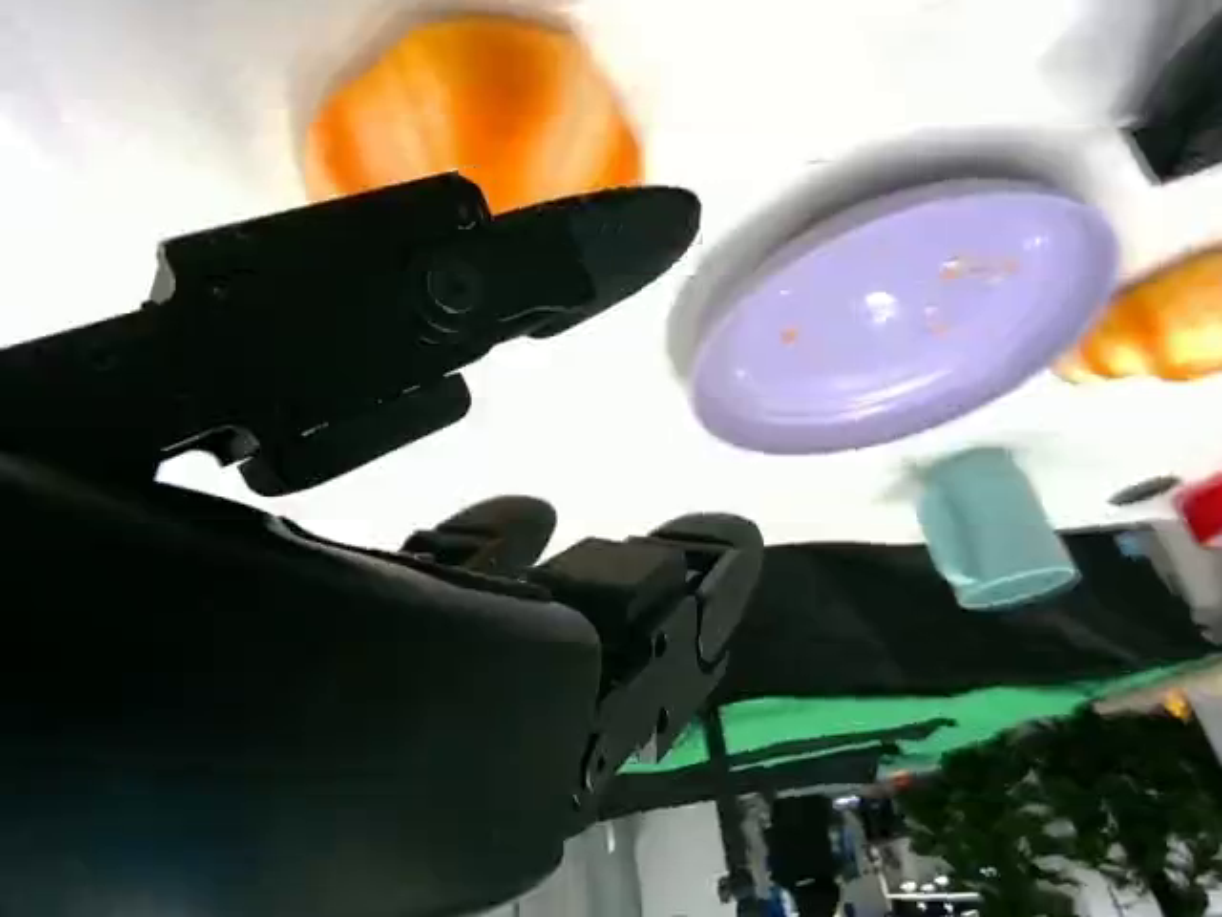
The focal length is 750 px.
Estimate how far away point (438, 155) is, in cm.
21.2
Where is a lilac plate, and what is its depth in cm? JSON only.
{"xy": [919, 304], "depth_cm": 36.0}
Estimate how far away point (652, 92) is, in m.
0.241
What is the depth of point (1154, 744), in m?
3.569
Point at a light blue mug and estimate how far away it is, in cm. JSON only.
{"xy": [999, 553], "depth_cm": 50.8}
